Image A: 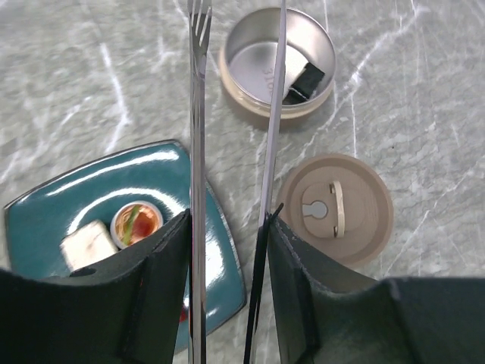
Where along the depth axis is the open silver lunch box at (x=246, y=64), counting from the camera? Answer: 32.2 centimetres
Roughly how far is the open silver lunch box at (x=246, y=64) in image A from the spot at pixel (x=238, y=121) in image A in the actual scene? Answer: 6.4 centimetres
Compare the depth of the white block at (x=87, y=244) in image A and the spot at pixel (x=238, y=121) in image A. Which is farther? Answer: The spot at pixel (x=238, y=121) in image A
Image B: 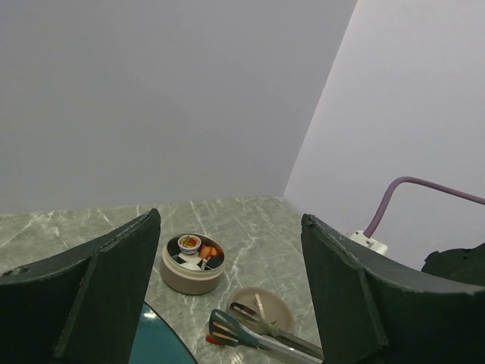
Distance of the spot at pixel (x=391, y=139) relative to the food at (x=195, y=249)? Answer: 57.6 centimetres
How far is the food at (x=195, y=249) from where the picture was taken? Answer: 54.7 centimetres
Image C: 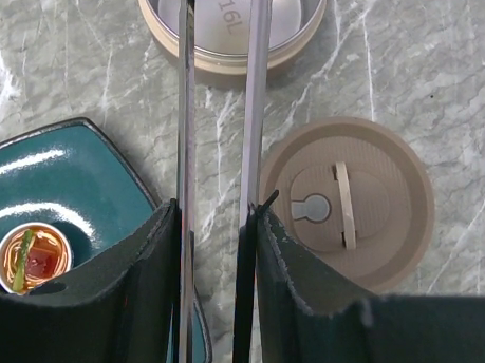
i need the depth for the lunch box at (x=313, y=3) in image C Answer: 24.5 centimetres
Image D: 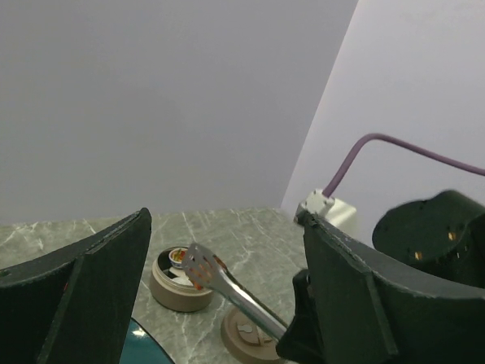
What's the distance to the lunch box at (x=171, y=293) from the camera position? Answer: 49.4 centimetres
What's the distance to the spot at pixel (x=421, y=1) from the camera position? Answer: 74.0 centimetres
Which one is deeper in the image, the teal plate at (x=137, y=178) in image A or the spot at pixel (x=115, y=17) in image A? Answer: The spot at pixel (x=115, y=17) in image A
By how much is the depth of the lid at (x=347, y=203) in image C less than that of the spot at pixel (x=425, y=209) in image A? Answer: 5.5 centimetres
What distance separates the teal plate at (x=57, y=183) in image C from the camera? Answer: 25.1 centimetres
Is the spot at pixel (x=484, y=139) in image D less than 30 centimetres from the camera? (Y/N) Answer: N
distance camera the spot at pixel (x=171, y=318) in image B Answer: 45.5 centimetres
